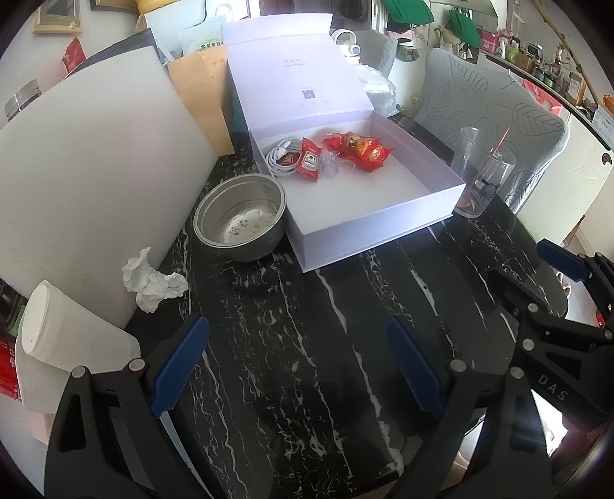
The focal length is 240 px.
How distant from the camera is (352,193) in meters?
0.308

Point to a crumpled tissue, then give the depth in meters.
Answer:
(153, 284), 0.213 meters

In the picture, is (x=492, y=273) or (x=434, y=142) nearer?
(x=492, y=273)

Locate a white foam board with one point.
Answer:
(96, 161)

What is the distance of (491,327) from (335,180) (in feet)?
0.926

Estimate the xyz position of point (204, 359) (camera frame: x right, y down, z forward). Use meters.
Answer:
(-0.091, 0.108, 0.195)

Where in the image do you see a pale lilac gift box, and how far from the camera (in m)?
(383, 224), 0.231 m

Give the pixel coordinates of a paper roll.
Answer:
[57, 337]

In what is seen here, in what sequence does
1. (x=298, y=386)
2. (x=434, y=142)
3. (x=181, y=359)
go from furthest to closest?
(x=434, y=142) > (x=298, y=386) > (x=181, y=359)

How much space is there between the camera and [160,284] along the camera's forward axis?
217mm

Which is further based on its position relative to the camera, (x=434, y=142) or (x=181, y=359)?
(x=434, y=142)

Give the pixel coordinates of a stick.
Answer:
(500, 141)

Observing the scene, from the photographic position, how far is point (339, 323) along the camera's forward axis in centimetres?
21.2

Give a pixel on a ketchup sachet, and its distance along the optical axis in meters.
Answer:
(309,163), 0.319 meters

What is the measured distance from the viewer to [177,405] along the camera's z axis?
16.6 cm

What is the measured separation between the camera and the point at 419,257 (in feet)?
0.811

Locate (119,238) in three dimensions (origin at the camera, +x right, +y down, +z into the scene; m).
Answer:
(-0.188, -0.009, 0.195)

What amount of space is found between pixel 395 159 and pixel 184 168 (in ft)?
1.087

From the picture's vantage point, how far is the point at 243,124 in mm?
395

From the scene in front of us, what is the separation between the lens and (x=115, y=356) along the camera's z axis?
153 millimetres

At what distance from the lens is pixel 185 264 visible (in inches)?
10.23

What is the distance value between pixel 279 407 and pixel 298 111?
0.392 metres

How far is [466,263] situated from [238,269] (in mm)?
274
